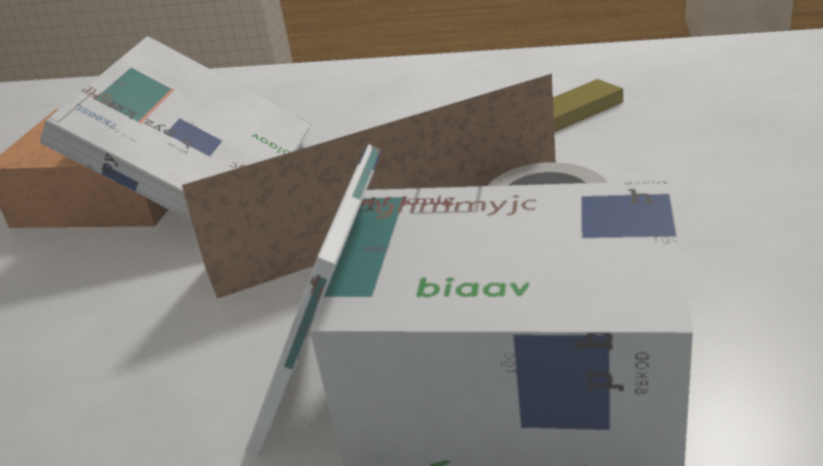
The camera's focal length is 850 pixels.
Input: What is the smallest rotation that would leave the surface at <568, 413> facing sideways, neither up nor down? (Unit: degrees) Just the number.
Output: 0
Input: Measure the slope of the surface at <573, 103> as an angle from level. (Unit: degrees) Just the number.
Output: 1
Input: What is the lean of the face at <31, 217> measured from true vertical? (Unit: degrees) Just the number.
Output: 0
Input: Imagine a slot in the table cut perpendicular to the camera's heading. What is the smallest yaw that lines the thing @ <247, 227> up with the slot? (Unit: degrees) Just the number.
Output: 23
